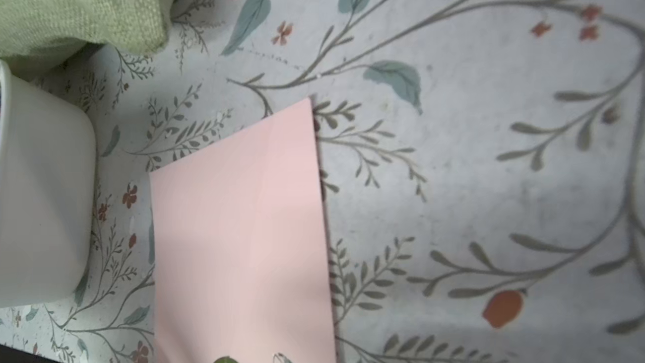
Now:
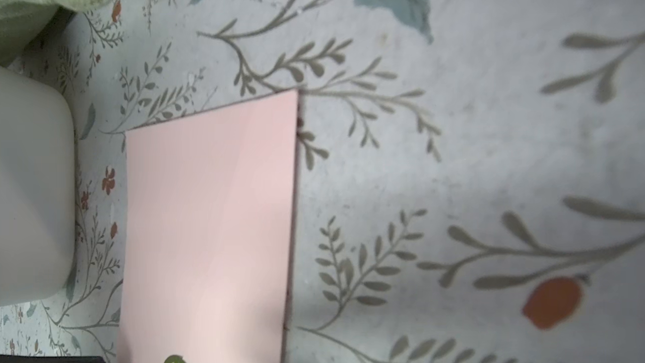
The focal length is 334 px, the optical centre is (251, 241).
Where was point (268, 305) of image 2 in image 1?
[281, 310]
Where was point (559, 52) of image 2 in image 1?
[509, 133]
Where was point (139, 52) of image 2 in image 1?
[169, 87]
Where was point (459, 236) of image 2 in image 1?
[438, 258]
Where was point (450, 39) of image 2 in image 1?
[434, 114]
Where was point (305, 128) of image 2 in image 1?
[321, 167]
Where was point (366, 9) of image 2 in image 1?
[373, 82]
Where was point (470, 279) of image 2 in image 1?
[446, 291]
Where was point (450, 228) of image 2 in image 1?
[432, 252]
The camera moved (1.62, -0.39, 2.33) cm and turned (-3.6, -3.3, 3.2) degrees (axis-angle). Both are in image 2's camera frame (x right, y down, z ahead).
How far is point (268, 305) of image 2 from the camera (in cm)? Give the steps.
Match in image 1: (281, 310)
Lens distortion: small
Without the rotation = (281, 310) rotated by (3.6, 3.3, -3.2) degrees = (303, 286)
Shift in x = 303 - 268 = 35 px
Pixels from centre = 303 - 251 = 52 px
Depth = (focal length * move right - pixels from centre * move ahead) / shift = (334 * 1.62 - 52 * 2.33) / 35 = (541.08 - 121.16) / 35 = 419.92 / 35 = 12.0 cm
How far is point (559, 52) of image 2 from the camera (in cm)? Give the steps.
Match in image 1: (509, 133)
Lens distortion: small, but non-square pixels can throw off triangulation
Depth by eye ≈ 6.8 cm
